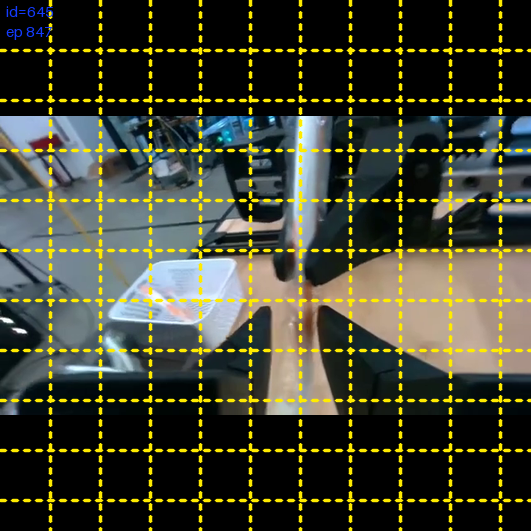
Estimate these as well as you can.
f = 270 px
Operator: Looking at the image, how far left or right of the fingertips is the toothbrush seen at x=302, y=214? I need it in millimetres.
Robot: 3 mm right to line up with the toothbrush seen at x=302, y=214.
